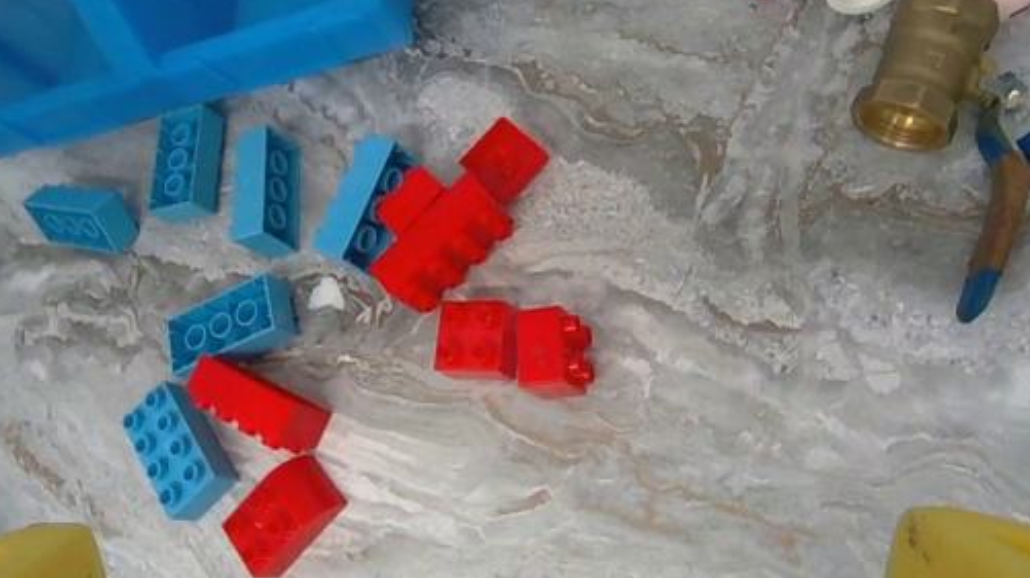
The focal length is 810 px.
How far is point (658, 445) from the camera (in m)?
0.32
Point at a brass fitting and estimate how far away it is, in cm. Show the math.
Location: (934, 62)
Opposite edges: (885, 47), (990, 95)
Apparent size = √((990 - 885)² + (95 - 47)²) = 115 px
Real size ≈ 4.2 cm
Depth = focal length · real size / apparent size = 810 · 4.2 / 115 = 29.6 cm
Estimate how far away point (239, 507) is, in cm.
36.4
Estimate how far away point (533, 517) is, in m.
0.33
